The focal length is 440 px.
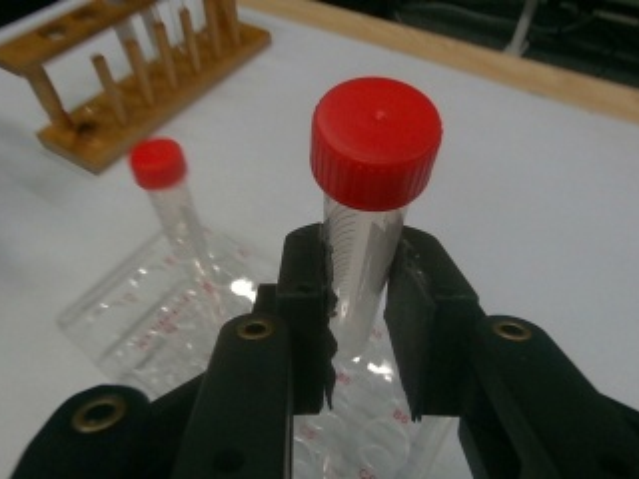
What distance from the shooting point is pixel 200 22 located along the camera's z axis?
0.495 meters

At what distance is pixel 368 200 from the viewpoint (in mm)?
69

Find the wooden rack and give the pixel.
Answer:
(132,68)

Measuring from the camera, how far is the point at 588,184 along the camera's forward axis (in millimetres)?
333

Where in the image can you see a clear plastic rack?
(140, 320)

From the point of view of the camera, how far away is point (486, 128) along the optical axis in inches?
14.81

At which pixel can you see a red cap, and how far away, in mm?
[376,146], 63 mm

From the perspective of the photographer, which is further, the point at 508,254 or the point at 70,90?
the point at 70,90

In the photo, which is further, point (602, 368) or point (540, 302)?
point (540, 302)

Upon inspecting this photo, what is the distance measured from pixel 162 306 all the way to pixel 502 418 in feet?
0.522

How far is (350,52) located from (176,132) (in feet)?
0.672

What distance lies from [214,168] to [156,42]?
4.50 inches

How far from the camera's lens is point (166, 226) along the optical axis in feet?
0.611

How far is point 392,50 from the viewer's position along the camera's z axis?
495mm

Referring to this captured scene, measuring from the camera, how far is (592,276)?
281mm

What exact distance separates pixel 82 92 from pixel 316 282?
0.426 metres

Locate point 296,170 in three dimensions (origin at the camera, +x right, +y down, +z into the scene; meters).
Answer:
(-0.018, -0.054, 0.343)

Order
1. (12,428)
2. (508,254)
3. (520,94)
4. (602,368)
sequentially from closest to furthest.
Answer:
(12,428), (602,368), (508,254), (520,94)

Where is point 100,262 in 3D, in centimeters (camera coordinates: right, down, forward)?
(-14.6, 1.5, 28.7)

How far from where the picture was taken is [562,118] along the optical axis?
1.264ft
